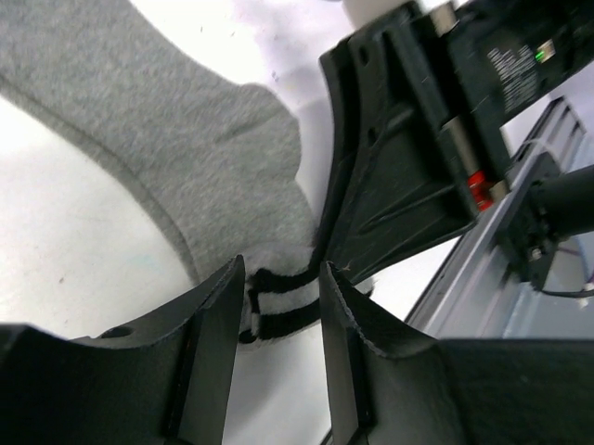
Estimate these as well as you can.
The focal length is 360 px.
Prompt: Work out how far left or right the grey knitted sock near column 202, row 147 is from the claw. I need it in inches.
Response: Left: 1.7in

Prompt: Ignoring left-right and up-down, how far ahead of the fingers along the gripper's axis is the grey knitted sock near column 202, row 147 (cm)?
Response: 7.1cm

